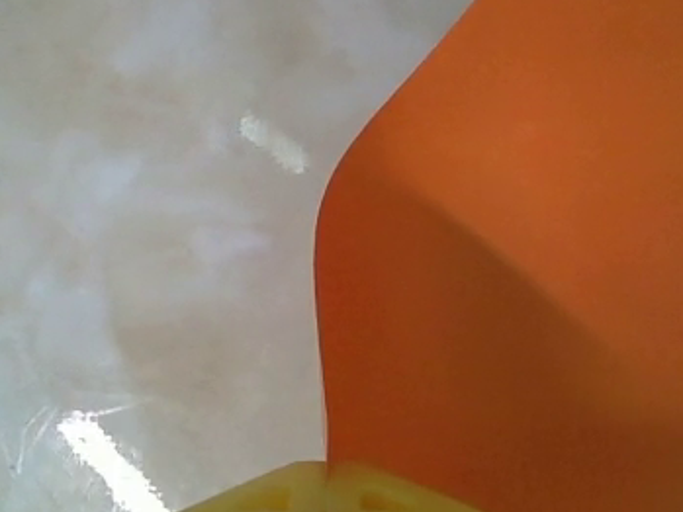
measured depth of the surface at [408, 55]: 14 cm
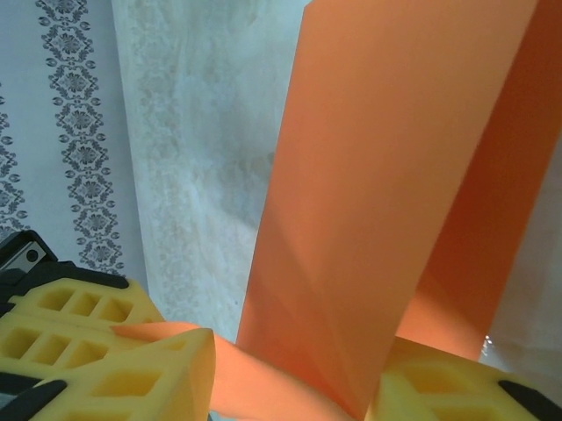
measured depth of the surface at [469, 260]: 9 cm
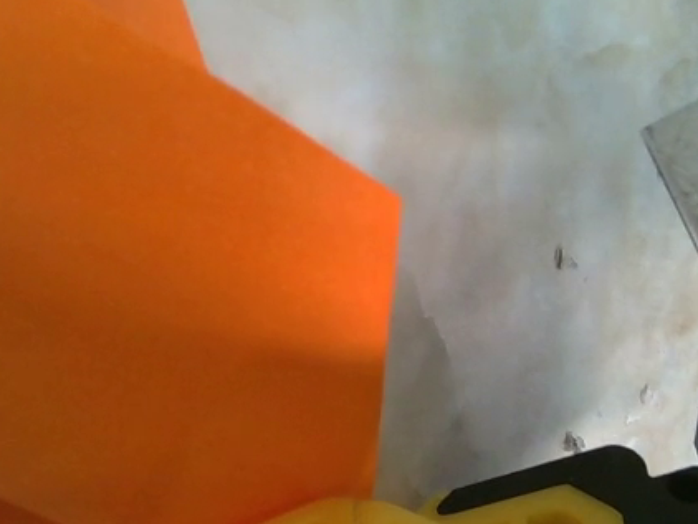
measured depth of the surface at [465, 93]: 12 cm
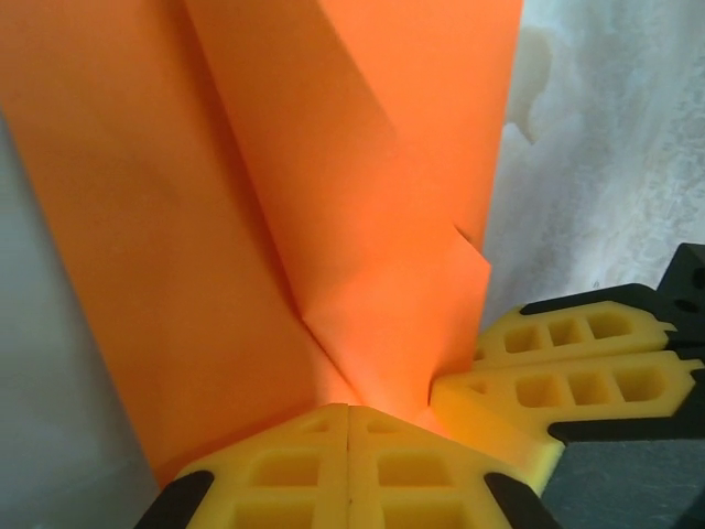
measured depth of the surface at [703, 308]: 11 cm
